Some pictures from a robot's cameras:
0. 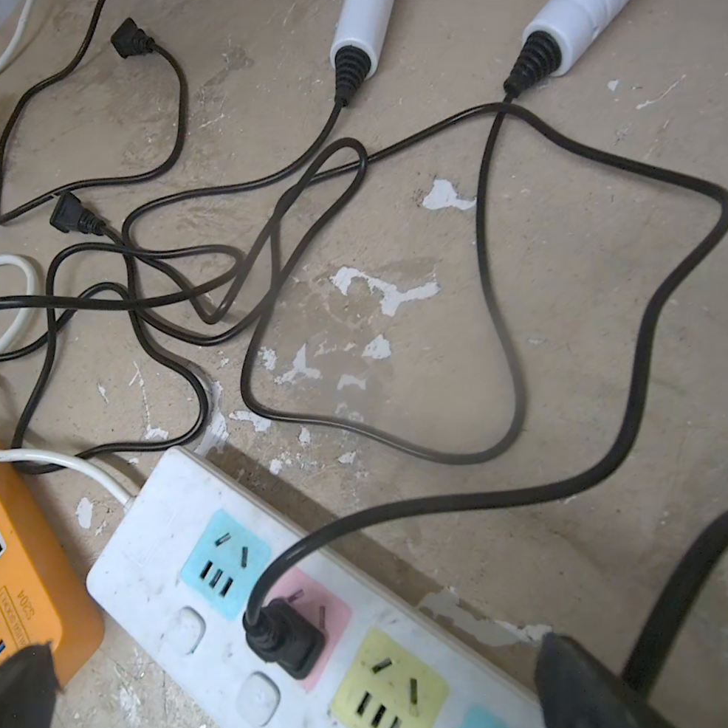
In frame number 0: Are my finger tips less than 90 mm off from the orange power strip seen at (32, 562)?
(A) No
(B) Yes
A
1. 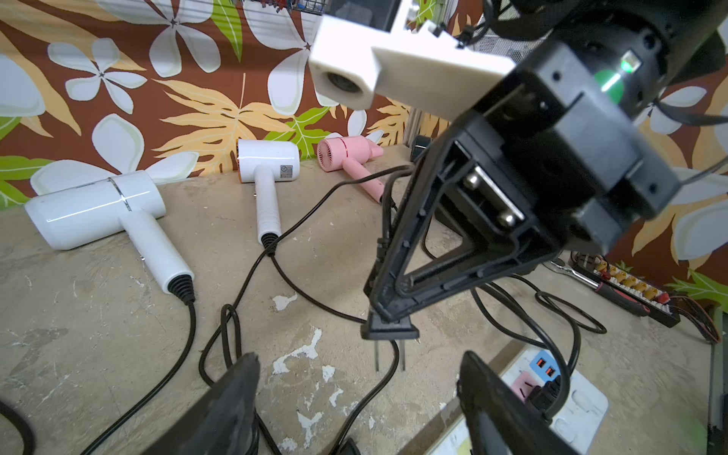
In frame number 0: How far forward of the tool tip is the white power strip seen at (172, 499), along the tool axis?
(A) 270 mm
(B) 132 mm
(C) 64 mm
B
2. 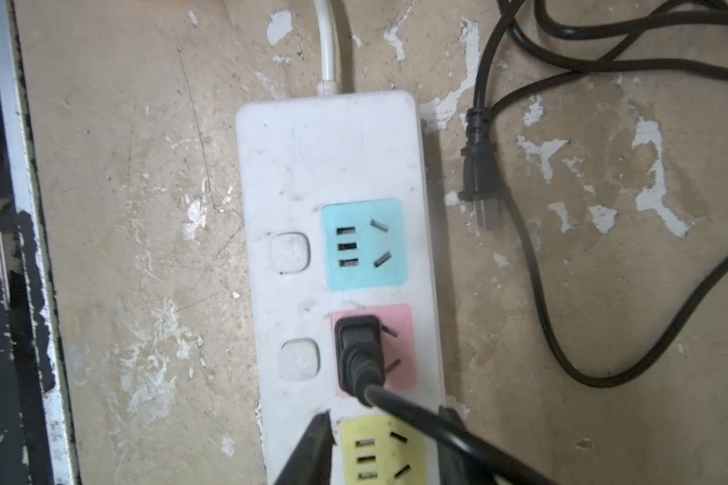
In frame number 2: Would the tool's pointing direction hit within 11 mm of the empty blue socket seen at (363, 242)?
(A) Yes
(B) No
B
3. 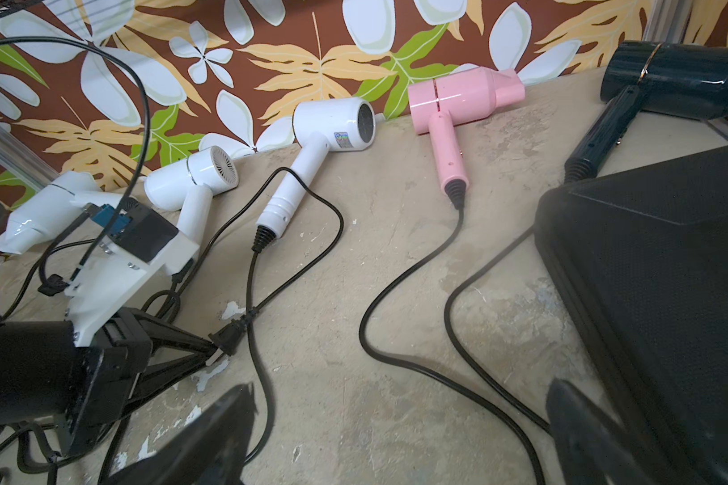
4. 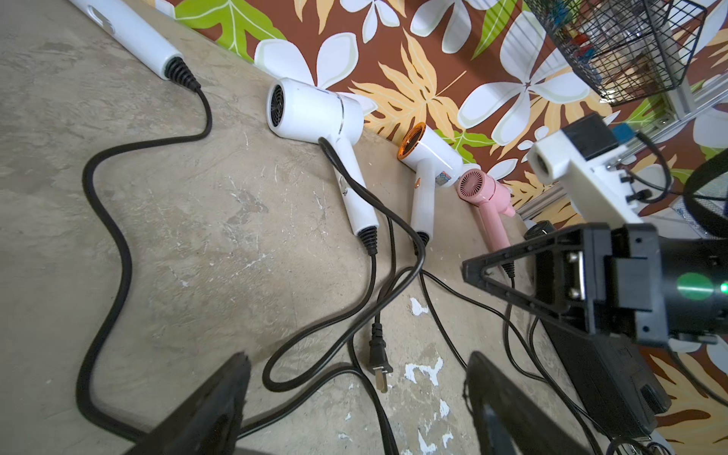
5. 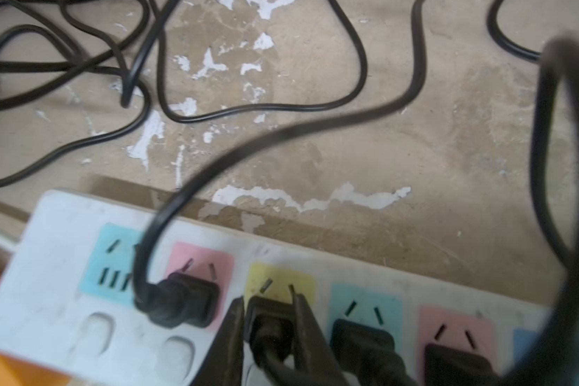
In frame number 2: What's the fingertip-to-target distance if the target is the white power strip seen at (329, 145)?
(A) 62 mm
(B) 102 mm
B
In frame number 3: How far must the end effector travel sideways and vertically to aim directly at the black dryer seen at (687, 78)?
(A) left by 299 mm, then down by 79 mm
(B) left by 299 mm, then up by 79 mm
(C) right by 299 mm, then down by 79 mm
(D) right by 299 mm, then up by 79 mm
D
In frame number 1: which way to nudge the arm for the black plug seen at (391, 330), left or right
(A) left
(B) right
B
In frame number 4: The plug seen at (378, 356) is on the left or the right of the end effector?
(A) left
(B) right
B
